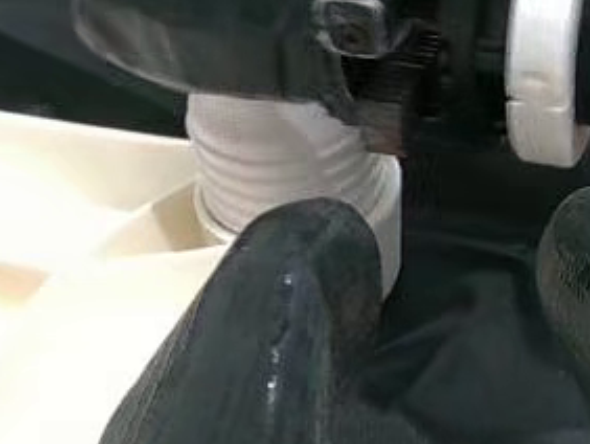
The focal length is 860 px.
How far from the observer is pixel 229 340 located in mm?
68

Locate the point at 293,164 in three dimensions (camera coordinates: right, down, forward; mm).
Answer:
(0, -14, 201)

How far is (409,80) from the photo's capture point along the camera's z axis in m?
0.157

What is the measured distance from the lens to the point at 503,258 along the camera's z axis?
246 mm

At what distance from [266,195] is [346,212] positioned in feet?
0.376

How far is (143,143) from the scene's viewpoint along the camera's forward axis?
0.786 feet

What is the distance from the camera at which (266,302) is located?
0.071 metres

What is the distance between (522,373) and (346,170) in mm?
69

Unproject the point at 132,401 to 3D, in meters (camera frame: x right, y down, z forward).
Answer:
(-0.013, 0.014, 0.070)

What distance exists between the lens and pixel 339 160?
0.204 meters

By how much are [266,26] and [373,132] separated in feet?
0.096

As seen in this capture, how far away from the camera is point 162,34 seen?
0.594 ft

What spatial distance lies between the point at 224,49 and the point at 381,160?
6.3cm

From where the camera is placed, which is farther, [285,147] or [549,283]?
[285,147]

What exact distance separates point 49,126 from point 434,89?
0.128 meters

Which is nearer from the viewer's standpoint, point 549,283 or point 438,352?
point 549,283

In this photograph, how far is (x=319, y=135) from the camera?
0.645ft

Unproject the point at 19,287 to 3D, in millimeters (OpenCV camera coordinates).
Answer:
(-70, 17, 229)

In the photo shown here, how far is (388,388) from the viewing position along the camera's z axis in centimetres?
21.6

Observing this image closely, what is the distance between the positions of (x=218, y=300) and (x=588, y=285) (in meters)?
0.037
